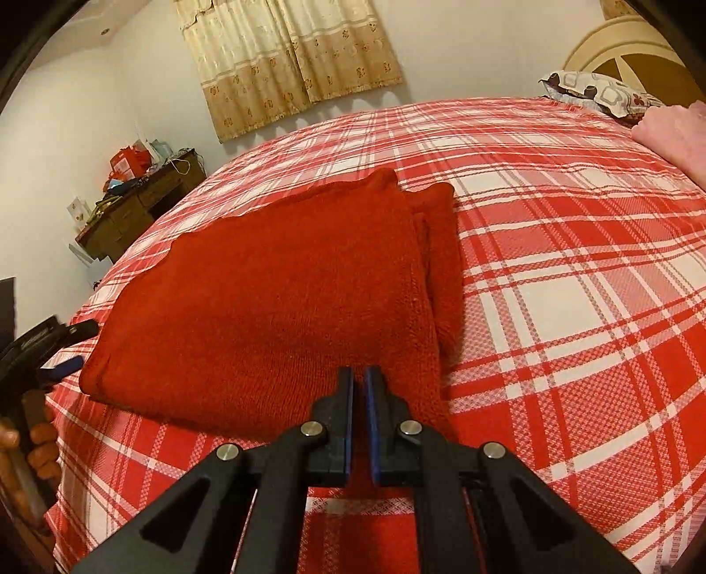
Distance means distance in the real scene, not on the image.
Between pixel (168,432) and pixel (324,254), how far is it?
16.0 centimeters
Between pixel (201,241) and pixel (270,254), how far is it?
14.3 centimeters
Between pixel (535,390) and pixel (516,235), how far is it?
12.1 centimeters
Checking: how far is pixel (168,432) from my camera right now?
13.0 centimeters
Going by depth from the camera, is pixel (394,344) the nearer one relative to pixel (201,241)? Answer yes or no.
yes
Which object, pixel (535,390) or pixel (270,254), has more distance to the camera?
pixel (270,254)
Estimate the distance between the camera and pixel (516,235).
16.8 centimeters
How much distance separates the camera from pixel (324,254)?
17.3 centimeters
